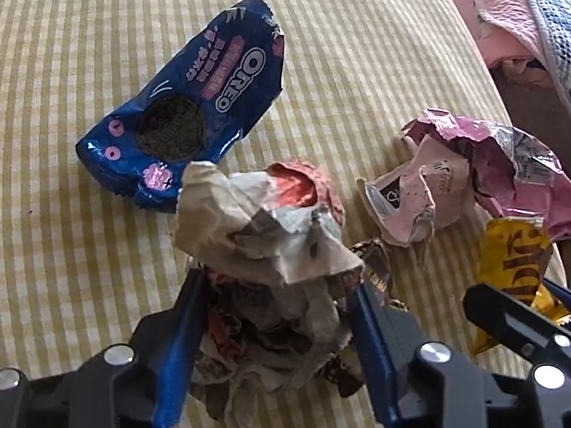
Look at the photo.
[request] With x increasing rightward, is the step dx from the image centre to the yellow wrapper at (x=514, y=245) positive?
(1) yes (2) no
[reply] (1) yes
[request] If this shot were printed on clear film and looked at from the back, would the blue Oreo wrapper at (x=204, y=100) appear on the left or right of the yellow wrapper at (x=514, y=245)?
(1) right (2) left
[reply] (1) right
